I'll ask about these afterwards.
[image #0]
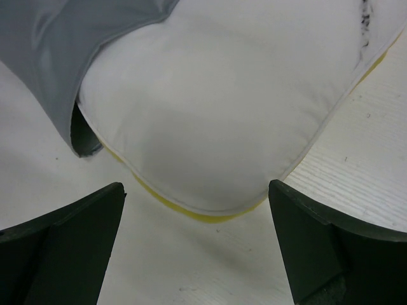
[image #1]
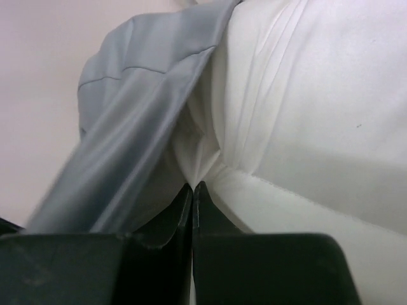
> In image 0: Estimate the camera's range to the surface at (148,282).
about 0.231 m
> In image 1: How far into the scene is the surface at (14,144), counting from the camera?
about 0.658 m
